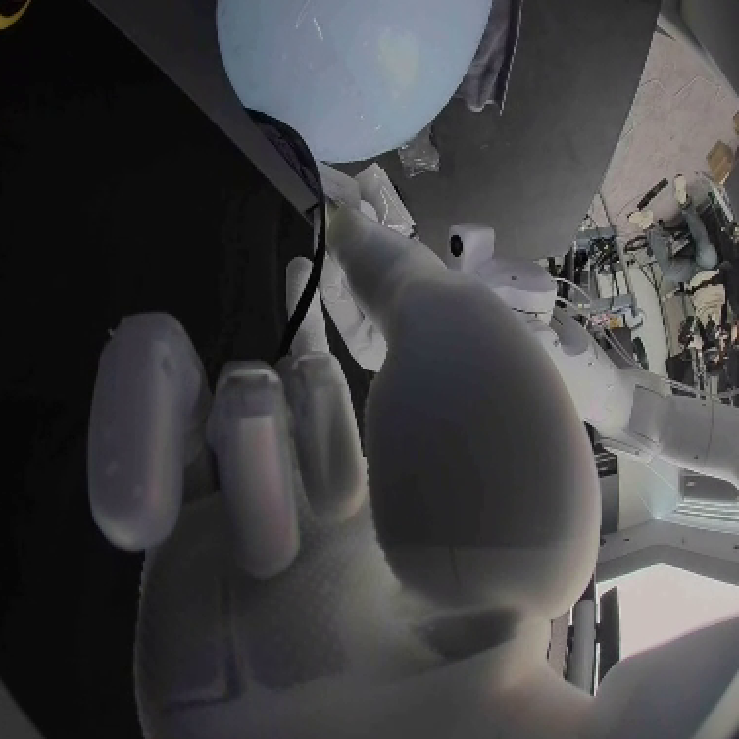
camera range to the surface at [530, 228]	48.4 cm.
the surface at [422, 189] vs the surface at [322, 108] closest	The surface at [322, 108].
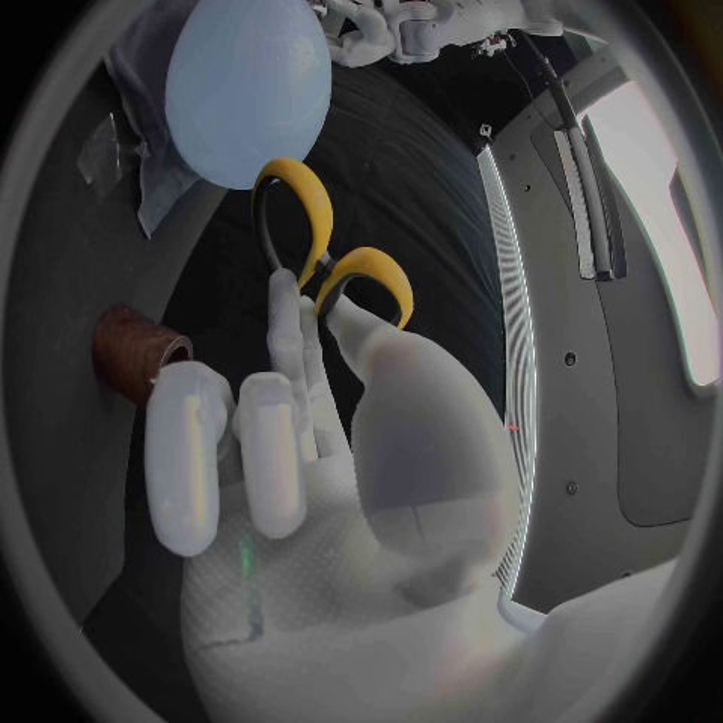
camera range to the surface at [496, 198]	154.5 cm.
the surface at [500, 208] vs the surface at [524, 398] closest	The surface at [524, 398].
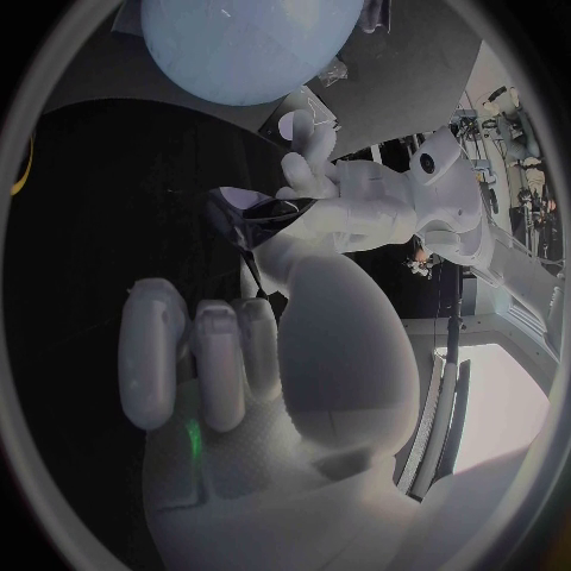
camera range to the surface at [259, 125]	33.6 cm.
